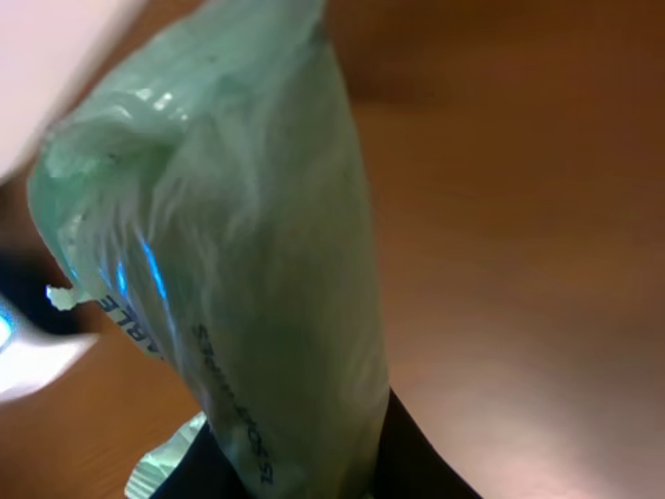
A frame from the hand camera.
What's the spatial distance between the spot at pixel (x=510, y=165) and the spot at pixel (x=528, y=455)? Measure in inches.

6.4 inches

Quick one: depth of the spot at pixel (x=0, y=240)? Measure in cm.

38.7 centimeters

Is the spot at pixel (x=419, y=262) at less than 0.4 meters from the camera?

yes

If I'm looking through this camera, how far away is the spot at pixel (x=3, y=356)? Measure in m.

0.307 meters

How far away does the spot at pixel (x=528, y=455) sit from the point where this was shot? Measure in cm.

26.1 centimeters

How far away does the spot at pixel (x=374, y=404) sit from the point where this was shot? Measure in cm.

7.9 centimeters

